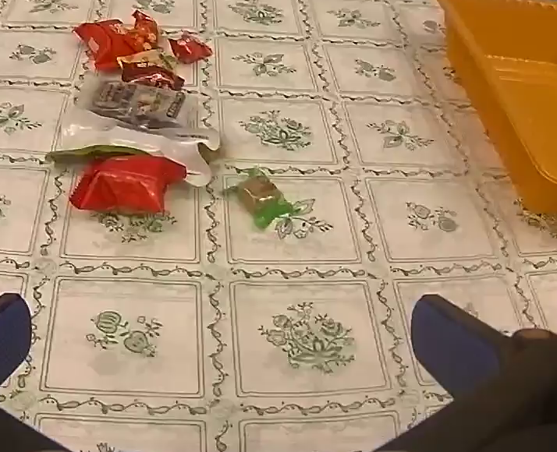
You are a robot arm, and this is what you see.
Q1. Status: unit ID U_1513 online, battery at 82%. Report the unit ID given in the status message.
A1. U_1513

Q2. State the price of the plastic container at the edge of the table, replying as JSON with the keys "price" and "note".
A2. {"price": null, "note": "The price can't be told from the photo."}

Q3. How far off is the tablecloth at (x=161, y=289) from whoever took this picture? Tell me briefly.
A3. Maybe 33.0 cm.

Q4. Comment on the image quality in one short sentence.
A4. The scene is evenly lit, but the image is slightly soft.

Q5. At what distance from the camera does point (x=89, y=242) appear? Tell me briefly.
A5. Approximately 34.2 cm.

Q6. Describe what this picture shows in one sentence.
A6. Several small wrapped items in red, white and green packaging lie on a white tablecloth with a green printed pattern, with part of an orange-yellow plastic container at the upper right and dark gripper jaws at the bottom edges.

